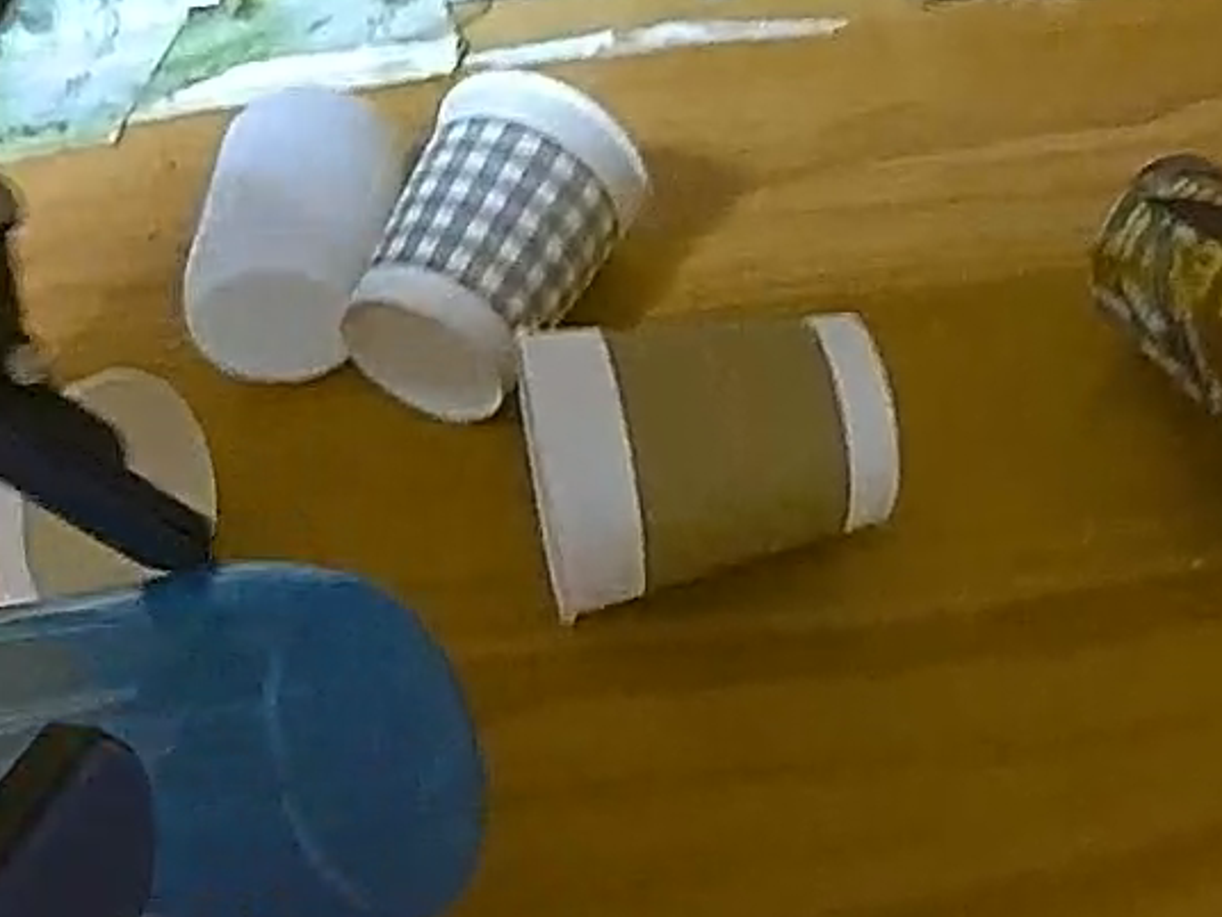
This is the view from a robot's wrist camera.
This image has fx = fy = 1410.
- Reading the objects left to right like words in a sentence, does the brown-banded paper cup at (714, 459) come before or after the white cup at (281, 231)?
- after
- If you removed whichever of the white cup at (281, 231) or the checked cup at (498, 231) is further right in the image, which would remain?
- the white cup
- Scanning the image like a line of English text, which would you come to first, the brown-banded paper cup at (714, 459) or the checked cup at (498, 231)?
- the checked cup
